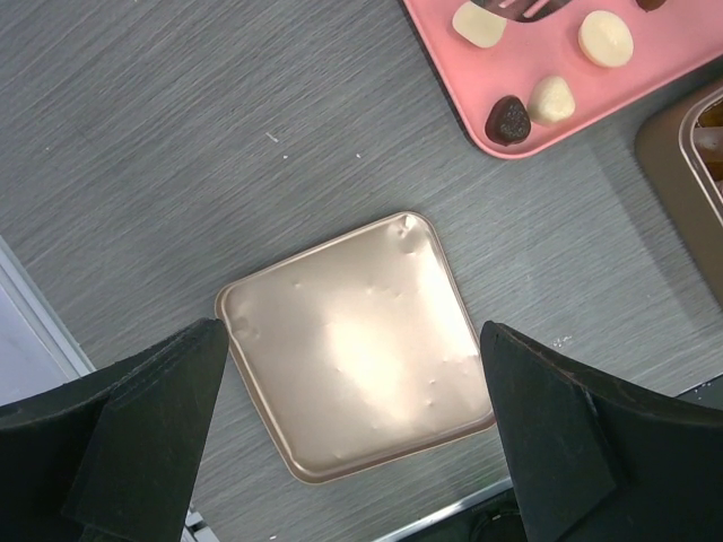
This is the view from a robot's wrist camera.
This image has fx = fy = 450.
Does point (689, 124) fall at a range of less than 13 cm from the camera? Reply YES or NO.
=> NO
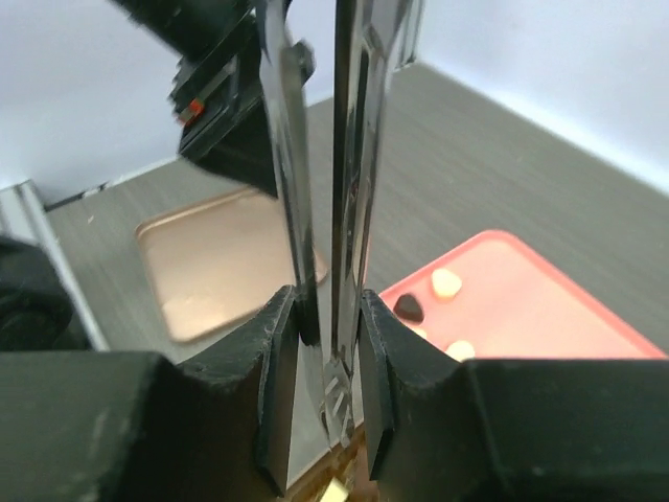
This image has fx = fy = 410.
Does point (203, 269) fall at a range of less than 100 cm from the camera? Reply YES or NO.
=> YES
